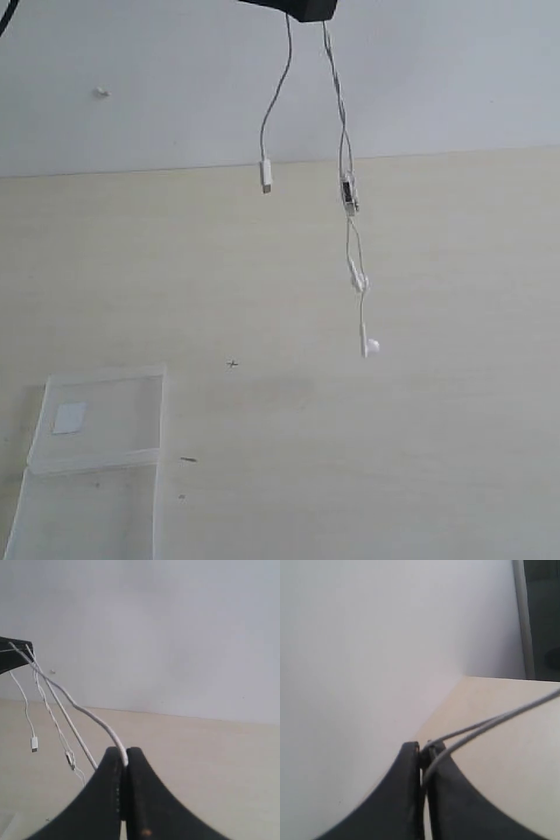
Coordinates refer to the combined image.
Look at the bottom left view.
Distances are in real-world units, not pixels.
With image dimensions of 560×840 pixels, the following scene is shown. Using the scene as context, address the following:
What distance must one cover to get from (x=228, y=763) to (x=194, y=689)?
20.2 cm

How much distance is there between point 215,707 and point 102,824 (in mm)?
764

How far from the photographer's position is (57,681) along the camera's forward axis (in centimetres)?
87.4

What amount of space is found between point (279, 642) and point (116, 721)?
0.471 meters

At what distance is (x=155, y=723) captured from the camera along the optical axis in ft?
2.764

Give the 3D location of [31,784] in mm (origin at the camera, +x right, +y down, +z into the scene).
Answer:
(-257, 201, 681)

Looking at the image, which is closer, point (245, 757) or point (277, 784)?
point (277, 784)

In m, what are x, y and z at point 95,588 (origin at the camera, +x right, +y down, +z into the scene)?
(-0.107, -0.267, 0.677)

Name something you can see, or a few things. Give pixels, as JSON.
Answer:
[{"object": "cable", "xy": [83, 713]}]

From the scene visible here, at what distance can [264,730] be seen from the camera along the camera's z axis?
787mm

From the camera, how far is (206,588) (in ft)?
2.043

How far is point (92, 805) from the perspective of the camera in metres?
0.075

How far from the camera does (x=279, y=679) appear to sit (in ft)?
2.331

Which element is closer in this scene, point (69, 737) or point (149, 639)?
point (149, 639)

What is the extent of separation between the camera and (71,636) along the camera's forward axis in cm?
77.0

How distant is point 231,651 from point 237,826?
37.5 cm

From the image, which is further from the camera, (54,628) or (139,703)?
(139,703)

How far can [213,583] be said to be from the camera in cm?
61.3
